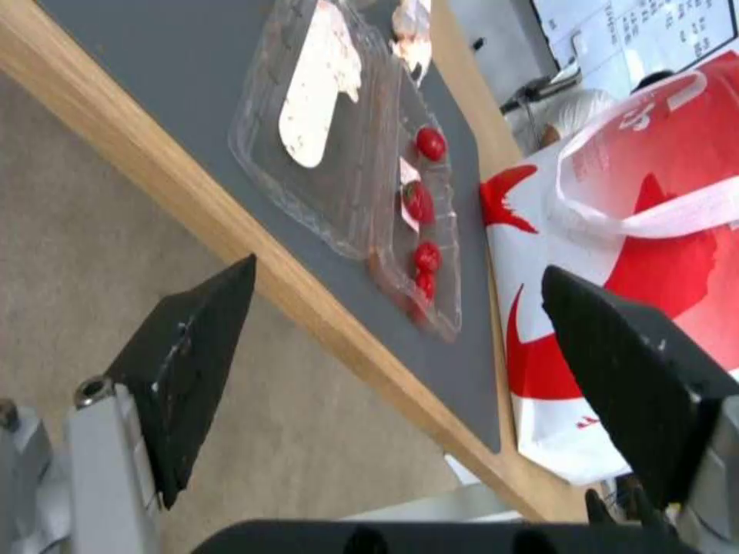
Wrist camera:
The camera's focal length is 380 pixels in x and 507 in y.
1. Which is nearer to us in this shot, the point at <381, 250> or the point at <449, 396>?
The point at <381, 250>.
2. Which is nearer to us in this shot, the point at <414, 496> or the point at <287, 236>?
The point at <287, 236>.
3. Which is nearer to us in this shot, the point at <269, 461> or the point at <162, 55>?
The point at <162, 55>.
